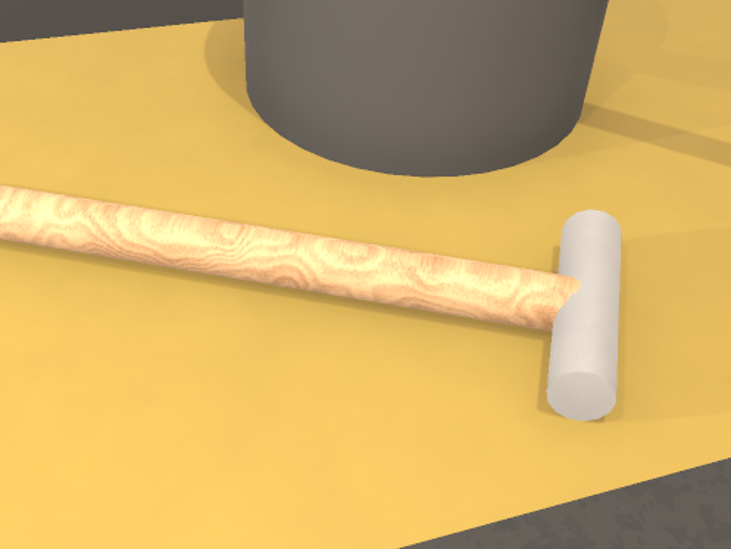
what depth is the pot at [461, 30] at
(a) 35 in
(b) 21 in
(c) 59 in
Answer:
b
From this vantage point, how far off is the hammer at [318, 267]?
(a) 59 in
(b) 20 in
(c) 34 in
(d) 11 in
Answer:
b
What's the distance from my viewpoint to the spot at pixel [611, 171]?
(a) 11 in
(b) 105 in
(c) 24 in
(d) 50 in
Answer:
c
What distance is the spot at pixel [349, 39] from the camera at?
(a) 22 in
(b) 12 in
Answer:
a
Along the viewing direction, how far away is the spot at pixel [486, 30]?
(a) 21 in
(b) 73 in
(c) 39 in
Answer:
a
ok so the spot at pixel [315, 271] and the spot at pixel [490, 152], which one is further away from the camera in this shot
(a) the spot at pixel [315, 271]
(b) the spot at pixel [490, 152]
Answer:
b
Measure the straight-line distance from the hammer at [318, 267] to the pot at [461, 30].
(a) 3 in
(b) 5 in
Answer:
b
depth from camera for the spot at pixel [365, 200]
(a) 23 in
(b) 38 in
(c) 8 in
(d) 13 in
Answer:
a
